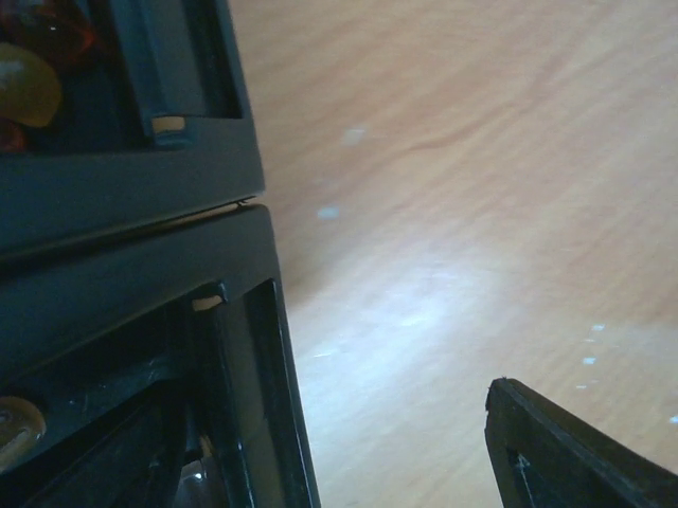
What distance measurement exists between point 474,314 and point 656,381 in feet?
0.43

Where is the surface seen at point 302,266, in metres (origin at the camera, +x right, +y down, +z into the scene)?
(-0.010, 0.003, 0.126)

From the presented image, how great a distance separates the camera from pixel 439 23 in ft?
0.43

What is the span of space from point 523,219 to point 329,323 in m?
0.09

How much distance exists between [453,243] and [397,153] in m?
0.04

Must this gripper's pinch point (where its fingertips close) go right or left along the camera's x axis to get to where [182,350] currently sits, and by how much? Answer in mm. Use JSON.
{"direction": "left", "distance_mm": 31}

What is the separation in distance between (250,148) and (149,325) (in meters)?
0.04

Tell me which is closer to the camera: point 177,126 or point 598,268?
point 177,126

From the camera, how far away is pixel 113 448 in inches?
2.55

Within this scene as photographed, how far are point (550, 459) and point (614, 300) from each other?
0.502ft

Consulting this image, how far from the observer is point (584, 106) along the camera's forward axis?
0.16 metres

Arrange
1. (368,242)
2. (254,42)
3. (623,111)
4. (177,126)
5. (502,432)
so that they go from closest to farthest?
(177,126)
(502,432)
(254,42)
(368,242)
(623,111)

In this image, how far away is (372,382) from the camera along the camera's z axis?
142 mm

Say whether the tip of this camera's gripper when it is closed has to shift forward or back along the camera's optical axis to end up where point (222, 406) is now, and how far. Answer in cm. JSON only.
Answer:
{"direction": "back", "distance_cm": 1.7}

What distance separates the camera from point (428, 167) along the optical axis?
5.44 inches

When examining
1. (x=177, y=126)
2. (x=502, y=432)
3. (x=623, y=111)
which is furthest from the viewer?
(x=623, y=111)

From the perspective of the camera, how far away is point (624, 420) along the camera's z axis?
205mm

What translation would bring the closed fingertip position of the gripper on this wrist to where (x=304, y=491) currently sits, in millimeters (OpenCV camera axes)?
(-8, 22, 2)

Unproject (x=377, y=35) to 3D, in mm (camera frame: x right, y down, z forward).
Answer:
(13, -67, 124)

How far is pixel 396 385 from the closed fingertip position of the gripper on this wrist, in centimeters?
5.7

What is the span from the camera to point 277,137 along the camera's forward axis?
0.384 ft

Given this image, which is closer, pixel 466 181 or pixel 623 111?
pixel 466 181

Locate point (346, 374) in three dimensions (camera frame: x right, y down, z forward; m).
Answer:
(0.004, 0.039, 0.138)

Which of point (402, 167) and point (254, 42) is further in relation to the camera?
point (402, 167)

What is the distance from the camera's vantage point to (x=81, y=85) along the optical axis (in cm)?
7.7

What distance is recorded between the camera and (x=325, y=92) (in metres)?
0.12
